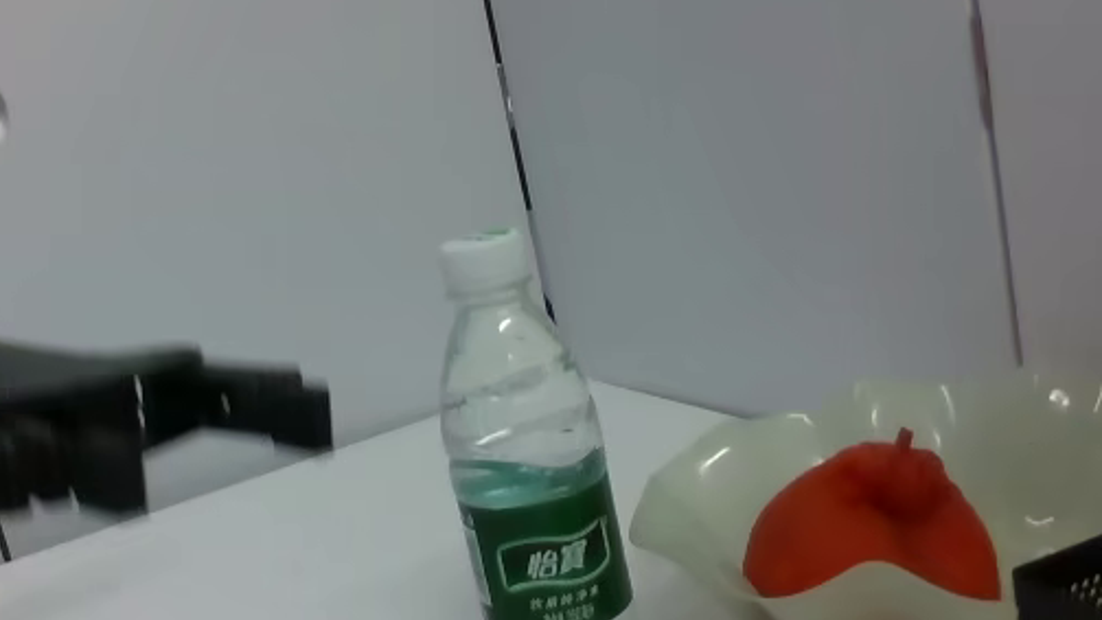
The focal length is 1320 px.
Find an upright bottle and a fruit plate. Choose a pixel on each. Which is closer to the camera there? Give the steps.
Upright bottle: pixel (546, 496), depth ≈ 48.1 cm
Fruit plate: pixel (719, 504), depth ≈ 56.5 cm
Comparison: 48.1 < 56.5
Closer: upright bottle
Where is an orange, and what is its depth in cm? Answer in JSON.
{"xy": [862, 526], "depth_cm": 46.1}
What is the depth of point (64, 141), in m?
0.83
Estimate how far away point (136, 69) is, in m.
0.83
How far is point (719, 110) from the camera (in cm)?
72.0
